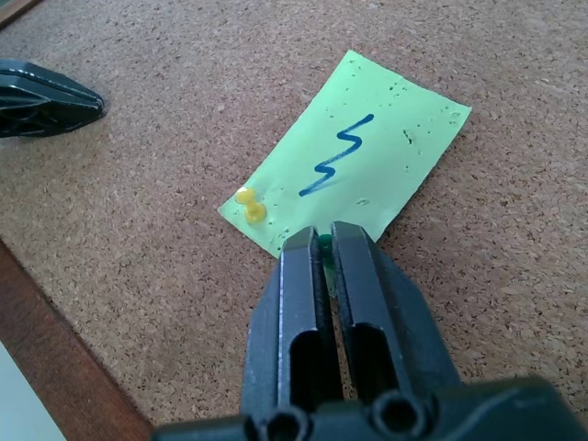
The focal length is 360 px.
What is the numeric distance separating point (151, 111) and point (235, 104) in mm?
39

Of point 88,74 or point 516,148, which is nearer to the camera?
point 516,148

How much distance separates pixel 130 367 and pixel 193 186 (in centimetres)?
6.7

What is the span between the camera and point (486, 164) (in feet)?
0.430

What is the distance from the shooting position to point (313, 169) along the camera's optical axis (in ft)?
0.448

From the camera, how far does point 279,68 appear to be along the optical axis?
0.166 metres

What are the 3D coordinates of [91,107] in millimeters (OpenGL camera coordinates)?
(-89, 51, -161)

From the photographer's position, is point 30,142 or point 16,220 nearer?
point 16,220

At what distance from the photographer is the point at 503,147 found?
13.4 cm

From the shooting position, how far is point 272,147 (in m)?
0.145

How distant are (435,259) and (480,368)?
0.111ft

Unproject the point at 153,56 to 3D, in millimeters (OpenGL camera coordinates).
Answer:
(-69, 84, -182)

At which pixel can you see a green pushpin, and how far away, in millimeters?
(326, 242), 102 millimeters

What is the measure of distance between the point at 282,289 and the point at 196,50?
15.1cm

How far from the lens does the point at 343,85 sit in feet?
0.503

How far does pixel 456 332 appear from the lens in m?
0.106

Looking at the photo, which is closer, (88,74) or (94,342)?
(94,342)

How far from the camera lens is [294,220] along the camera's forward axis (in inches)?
5.03
